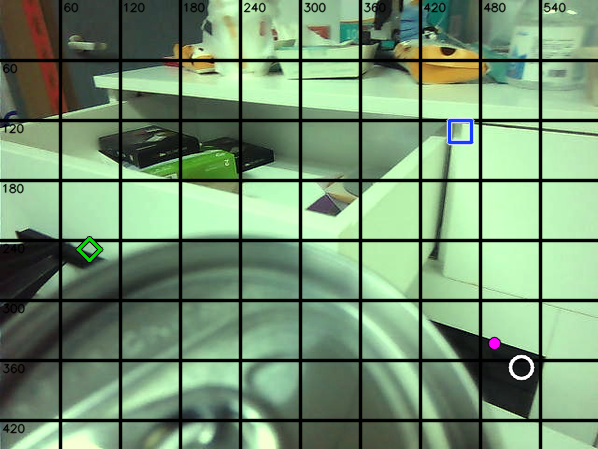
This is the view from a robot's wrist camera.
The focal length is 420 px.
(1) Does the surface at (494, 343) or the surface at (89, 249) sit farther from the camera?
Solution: surface at (494, 343)
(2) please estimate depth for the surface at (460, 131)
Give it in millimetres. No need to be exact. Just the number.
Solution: 441
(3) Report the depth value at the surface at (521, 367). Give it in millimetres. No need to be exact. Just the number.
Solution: 516
